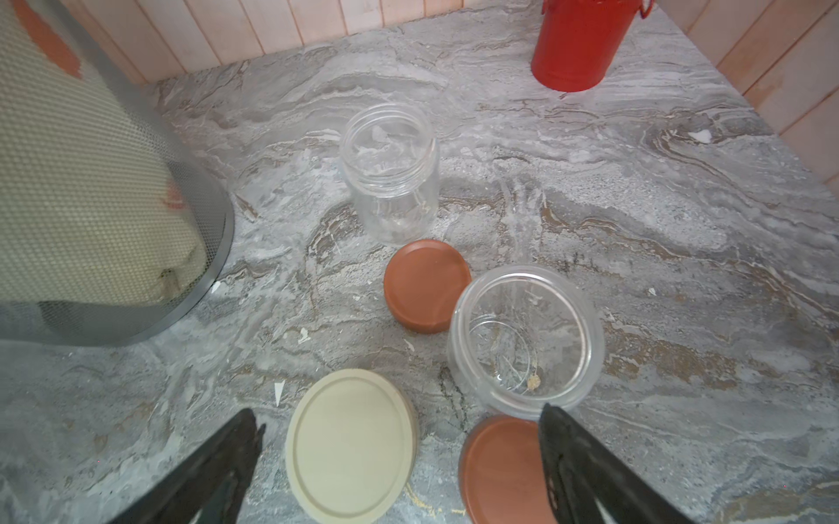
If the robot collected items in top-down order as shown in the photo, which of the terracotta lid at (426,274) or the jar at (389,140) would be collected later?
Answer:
the terracotta lid
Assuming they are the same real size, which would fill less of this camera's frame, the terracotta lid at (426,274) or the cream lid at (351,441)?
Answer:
the terracotta lid
